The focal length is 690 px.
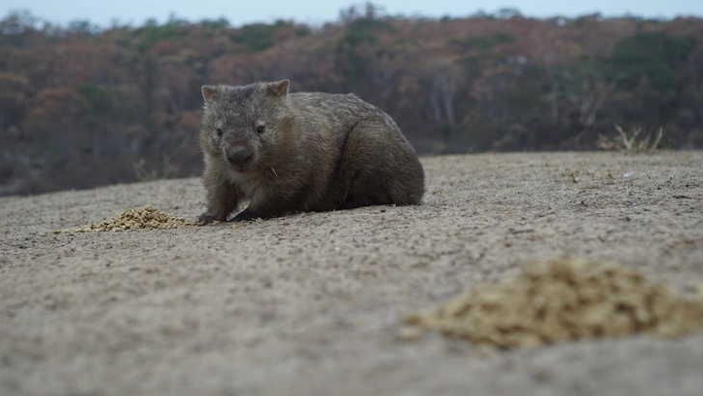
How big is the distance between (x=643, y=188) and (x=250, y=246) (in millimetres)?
3156

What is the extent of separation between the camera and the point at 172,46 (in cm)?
2246

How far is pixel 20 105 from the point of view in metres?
17.9

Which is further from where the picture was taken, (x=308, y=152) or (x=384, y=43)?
(x=384, y=43)

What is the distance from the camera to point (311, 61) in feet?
67.1

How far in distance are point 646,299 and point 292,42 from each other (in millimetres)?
21268

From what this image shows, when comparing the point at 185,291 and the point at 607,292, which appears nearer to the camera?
the point at 607,292

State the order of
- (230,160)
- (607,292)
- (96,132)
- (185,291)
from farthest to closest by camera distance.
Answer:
(96,132)
(230,160)
(185,291)
(607,292)

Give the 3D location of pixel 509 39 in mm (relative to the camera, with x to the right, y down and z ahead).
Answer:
(5483, -5483, 23719)

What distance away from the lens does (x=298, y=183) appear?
17.1ft

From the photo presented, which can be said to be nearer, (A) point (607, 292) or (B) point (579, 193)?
(A) point (607, 292)

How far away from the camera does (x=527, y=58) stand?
72.0ft

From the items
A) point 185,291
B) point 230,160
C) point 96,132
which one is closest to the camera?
point 185,291

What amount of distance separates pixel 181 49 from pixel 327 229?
19.5m

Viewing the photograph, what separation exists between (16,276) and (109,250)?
2.17ft

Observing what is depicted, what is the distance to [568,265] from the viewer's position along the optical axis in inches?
93.7

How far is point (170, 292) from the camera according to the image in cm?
292

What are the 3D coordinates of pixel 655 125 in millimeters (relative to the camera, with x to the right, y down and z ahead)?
(7366, -1765, 16590)

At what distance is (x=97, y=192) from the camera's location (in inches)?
361

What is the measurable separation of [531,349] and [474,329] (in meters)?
0.19

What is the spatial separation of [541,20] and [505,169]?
874 inches

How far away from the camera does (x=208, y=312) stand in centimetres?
262

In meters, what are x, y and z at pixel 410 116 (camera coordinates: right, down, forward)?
(1.60, -2.20, 18.50)
